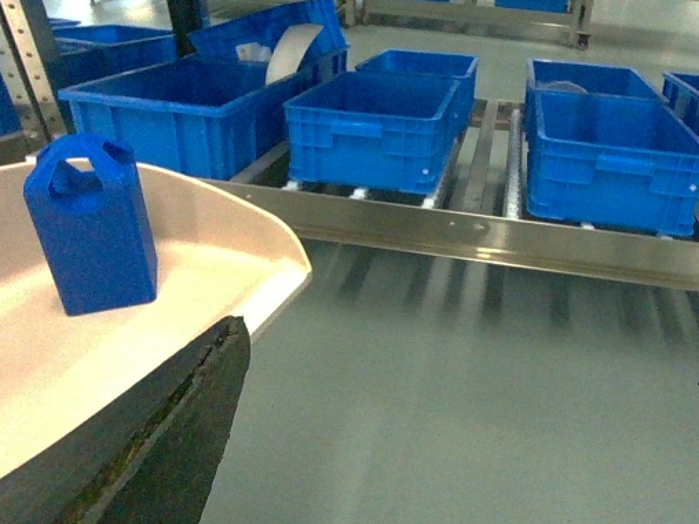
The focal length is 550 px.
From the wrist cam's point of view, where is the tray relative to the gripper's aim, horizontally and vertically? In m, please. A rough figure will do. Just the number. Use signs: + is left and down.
[0.19, 0.13]
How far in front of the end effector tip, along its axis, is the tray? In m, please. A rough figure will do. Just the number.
0.11
